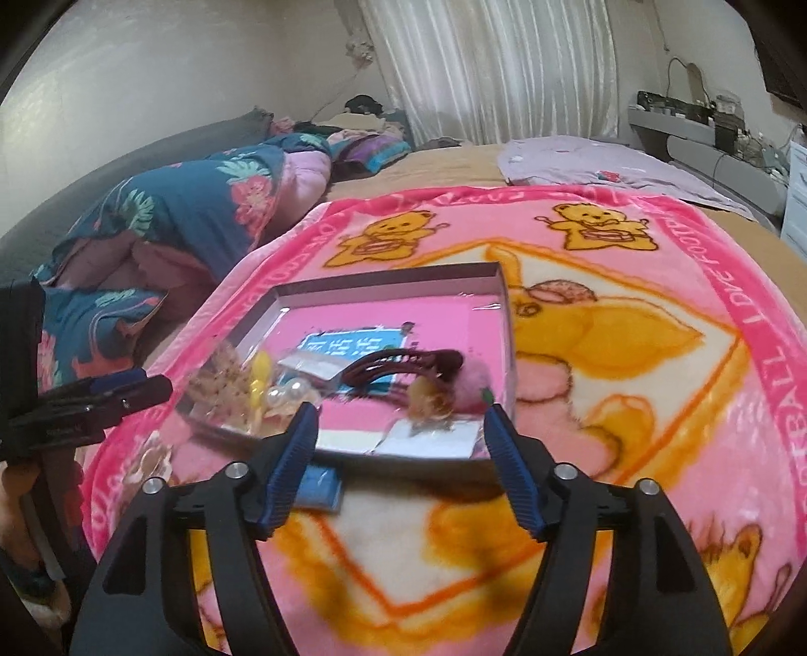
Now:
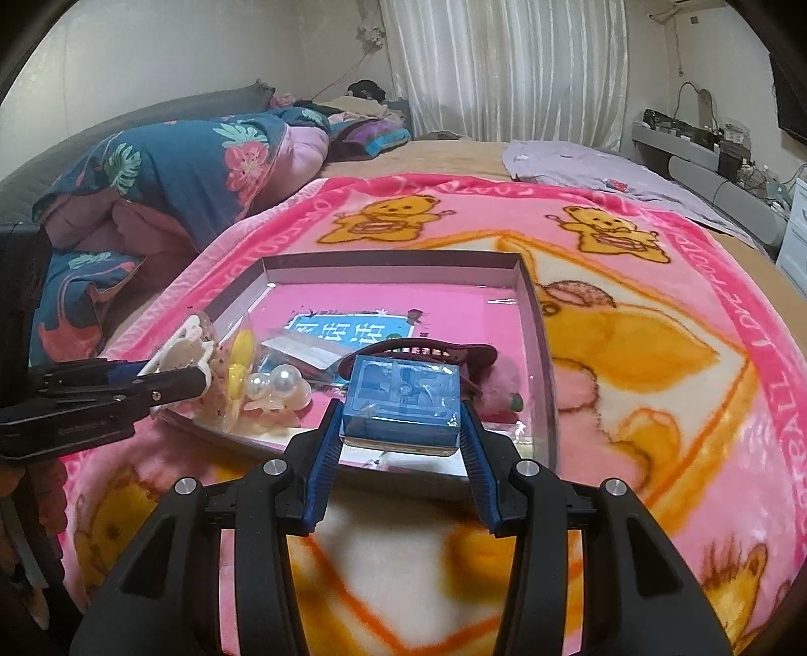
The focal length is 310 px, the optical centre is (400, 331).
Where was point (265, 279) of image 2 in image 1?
[278, 305]
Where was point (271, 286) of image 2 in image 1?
[285, 311]
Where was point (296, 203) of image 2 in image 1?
[303, 229]
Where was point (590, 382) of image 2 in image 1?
[564, 374]
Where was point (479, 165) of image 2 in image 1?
[475, 172]
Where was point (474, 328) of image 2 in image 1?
[460, 334]
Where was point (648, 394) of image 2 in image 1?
[623, 381]
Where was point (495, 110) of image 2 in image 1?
[491, 111]
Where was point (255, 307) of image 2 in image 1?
[271, 331]
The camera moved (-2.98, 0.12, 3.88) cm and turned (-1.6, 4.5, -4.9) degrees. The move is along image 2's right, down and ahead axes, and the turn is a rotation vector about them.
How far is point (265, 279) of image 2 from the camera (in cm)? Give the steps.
Same point in image 1: (278, 305)
Lens distortion: too large to triangulate
Depth ≈ 35.6 cm
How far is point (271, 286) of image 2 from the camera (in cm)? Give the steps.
Same point in image 1: (285, 311)
Lens distortion: too large to triangulate
Depth ≈ 36.1 cm
